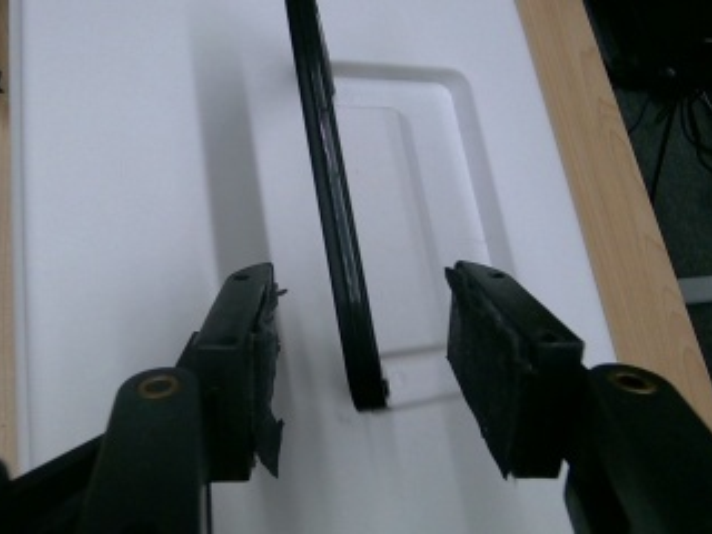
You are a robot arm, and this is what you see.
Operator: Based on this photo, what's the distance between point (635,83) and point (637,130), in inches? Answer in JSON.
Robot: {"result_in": 5}
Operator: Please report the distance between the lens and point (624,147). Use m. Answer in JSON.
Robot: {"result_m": 0.41}
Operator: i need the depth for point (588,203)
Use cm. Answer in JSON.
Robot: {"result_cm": 38}
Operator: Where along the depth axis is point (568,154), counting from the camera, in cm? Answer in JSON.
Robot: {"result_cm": 38}
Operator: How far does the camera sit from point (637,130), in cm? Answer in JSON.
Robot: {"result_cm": 137}
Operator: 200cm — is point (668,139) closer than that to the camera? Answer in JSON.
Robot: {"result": true}
